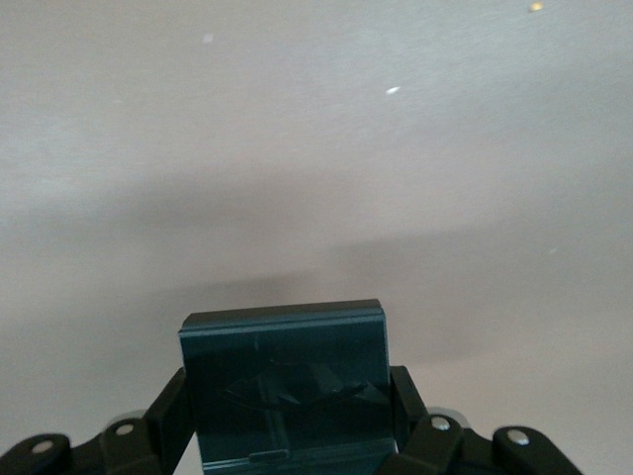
distance from camera to the point at (x=285, y=380) in centimeters? A rough figure will do. Answer in JSON. -> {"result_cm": 13}
Give me the direct distance from the point at (x=285, y=380) to the spot at pixel (x=230, y=369). (Unit: centimeters) A rough figure will do. Answer in JSON. -> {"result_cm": 2}
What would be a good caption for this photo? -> A dark, glossy rectangular block sits between black gripper arms in front of a plain grey surface.
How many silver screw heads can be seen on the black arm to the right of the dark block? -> There are two silver screw heads on the right arm.
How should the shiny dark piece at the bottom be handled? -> Gently, to avoid scratching its glossy face.
From the camera, how far is the spot at pixel (x=510, y=224) in centimeters? A rough figure will do. Answer in JSON. -> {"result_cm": 22}
